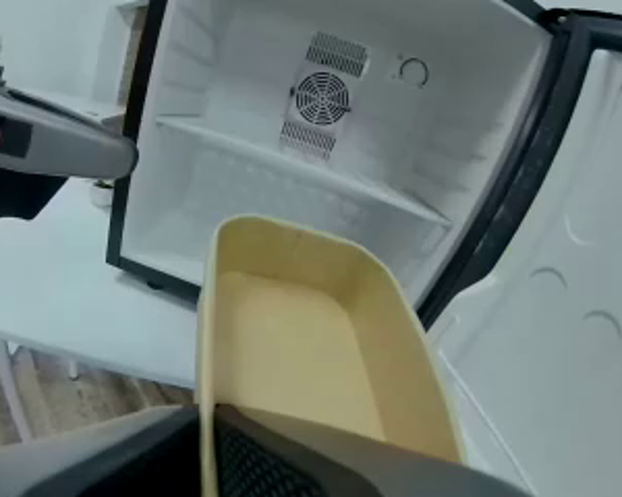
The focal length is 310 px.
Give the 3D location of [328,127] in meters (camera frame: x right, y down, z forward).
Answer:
(0.034, -0.195, 0.501)

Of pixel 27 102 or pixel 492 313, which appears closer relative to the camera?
pixel 27 102

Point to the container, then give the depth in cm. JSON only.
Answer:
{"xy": [328, 334], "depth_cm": 19.1}

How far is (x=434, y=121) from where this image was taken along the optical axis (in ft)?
1.594

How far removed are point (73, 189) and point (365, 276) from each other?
0.634 metres

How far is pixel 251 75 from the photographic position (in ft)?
1.520

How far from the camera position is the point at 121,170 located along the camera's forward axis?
0.154 m

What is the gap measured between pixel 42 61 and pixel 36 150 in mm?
2304

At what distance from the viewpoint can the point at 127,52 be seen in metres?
1.767

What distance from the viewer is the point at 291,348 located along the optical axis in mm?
170

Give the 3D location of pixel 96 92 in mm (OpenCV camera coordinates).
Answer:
(-1463, -1166, 1741)

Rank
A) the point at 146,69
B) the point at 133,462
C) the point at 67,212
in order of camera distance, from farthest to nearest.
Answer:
the point at 67,212 → the point at 146,69 → the point at 133,462

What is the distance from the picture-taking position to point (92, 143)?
0.439ft

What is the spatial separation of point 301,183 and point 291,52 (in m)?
0.212

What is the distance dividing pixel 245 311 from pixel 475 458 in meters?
0.285

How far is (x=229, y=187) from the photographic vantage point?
0.520m

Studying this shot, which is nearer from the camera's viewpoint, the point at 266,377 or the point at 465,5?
the point at 266,377

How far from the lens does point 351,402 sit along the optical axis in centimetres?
16.9
